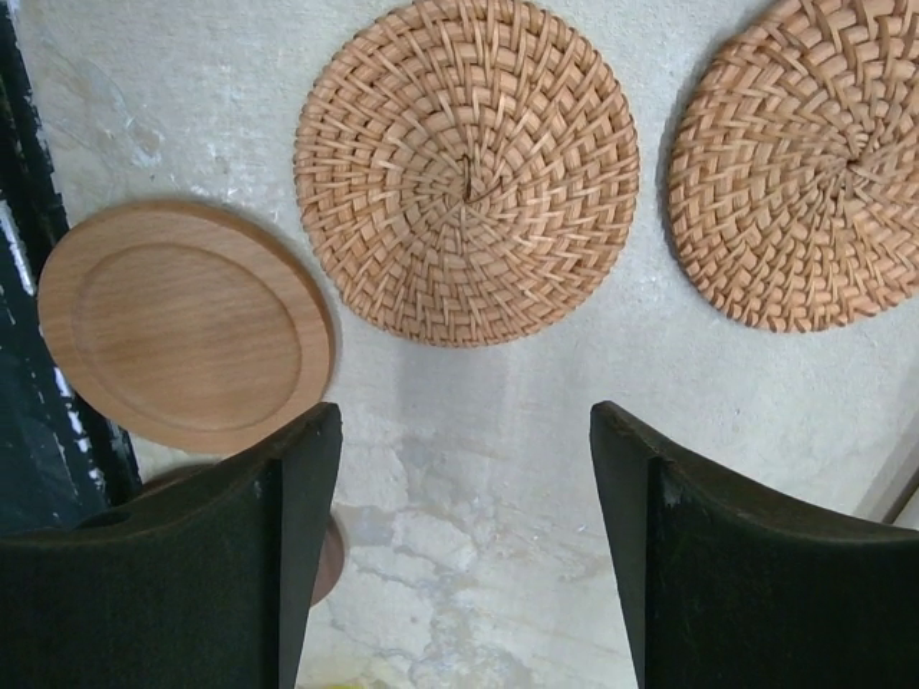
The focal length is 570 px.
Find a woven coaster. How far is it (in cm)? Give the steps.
Location: (467, 157)
Endpoints: (296, 172), (636, 172)
Span in pixels = 636 - 296 = 340 px
Actual span ~ 9.6 cm
Depth = focal length * actual span / span in pixels = 570 * 9.6 / 340 = 16.1 cm
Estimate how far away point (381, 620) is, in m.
0.267
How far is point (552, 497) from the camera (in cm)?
23.0
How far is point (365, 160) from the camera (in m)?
0.157
